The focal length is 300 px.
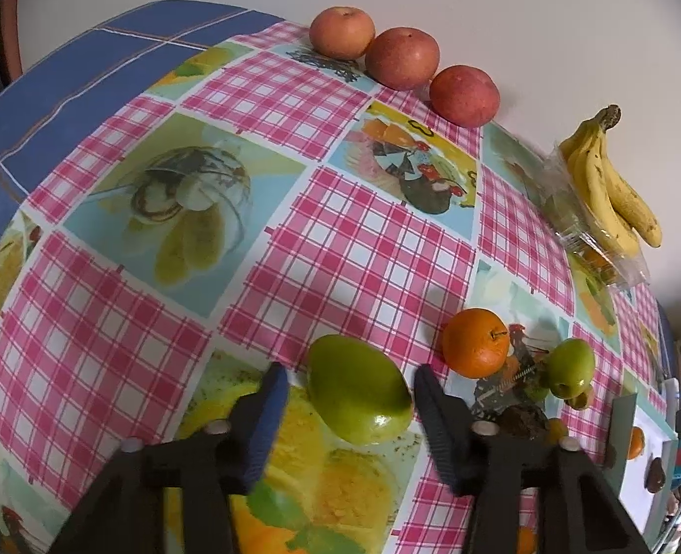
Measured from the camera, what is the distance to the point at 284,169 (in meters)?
0.177

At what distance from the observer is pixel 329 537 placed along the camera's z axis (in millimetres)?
101

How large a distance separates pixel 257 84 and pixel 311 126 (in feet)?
0.221

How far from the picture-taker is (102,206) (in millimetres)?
131

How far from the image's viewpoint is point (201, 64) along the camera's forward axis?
20.0 cm

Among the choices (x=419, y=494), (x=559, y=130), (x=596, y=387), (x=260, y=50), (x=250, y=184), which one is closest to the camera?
(x=419, y=494)

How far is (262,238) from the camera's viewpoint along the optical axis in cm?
15.5

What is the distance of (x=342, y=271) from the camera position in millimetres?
161

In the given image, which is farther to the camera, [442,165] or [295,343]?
[442,165]

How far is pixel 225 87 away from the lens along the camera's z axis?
7.62 inches

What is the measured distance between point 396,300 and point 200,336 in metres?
0.103

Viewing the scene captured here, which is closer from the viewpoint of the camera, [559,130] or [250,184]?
[250,184]

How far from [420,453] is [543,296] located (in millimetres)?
160

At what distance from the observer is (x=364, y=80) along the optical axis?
10.31 inches

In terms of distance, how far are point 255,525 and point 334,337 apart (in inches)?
3.70

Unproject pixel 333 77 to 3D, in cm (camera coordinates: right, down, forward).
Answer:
(-0.7, -18.8, 24.2)

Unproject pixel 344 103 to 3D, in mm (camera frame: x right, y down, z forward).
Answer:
(3, -144, 223)

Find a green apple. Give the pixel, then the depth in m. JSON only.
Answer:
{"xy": [358, 389], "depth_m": 0.107}
